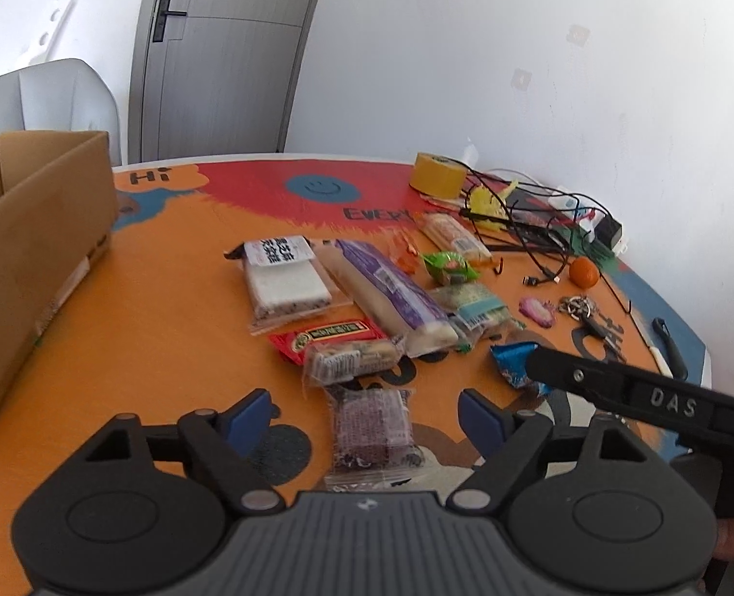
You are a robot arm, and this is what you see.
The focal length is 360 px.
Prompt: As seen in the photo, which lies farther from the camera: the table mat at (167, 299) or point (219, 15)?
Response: Seen from the camera, of the table mat at (167, 299) and point (219, 15) the further one is point (219, 15).

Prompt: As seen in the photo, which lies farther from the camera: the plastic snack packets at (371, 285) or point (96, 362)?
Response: Seen from the camera, of the plastic snack packets at (371, 285) and point (96, 362) the further one is the plastic snack packets at (371, 285).

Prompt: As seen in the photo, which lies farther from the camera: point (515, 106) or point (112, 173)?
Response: Seen from the camera, of point (515, 106) and point (112, 173) the further one is point (515, 106).

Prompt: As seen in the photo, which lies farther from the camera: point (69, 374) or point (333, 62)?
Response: Seen from the camera, of point (69, 374) and point (333, 62) the further one is point (333, 62).

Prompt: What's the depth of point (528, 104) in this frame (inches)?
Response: From the lens, point (528, 104) is about 28.8 inches away.

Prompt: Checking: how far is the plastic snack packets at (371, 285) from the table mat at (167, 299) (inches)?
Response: From the plastic snack packets at (371, 285) to the table mat at (167, 299) it is 5.7 inches.

